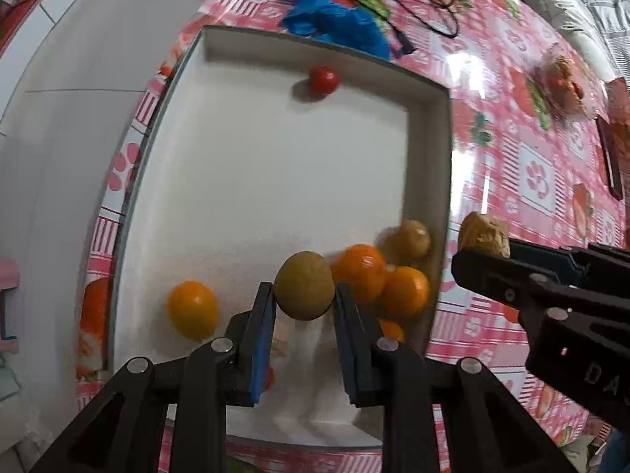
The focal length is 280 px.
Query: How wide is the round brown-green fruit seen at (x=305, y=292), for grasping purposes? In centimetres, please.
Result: That'd be about 2.5 centimetres.
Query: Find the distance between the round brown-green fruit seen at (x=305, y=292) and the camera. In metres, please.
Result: The camera is 0.109 metres from the round brown-green fruit seen at (x=305, y=292).
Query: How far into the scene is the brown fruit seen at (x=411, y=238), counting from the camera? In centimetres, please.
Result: Its depth is about 18.4 centimetres.
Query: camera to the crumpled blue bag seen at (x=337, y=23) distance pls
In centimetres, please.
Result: Looks like 20.9 centimetres.
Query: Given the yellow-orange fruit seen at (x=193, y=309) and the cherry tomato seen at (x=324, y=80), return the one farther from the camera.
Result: The cherry tomato is further away.
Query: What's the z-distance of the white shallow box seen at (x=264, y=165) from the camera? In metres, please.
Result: Looks like 0.202 metres.
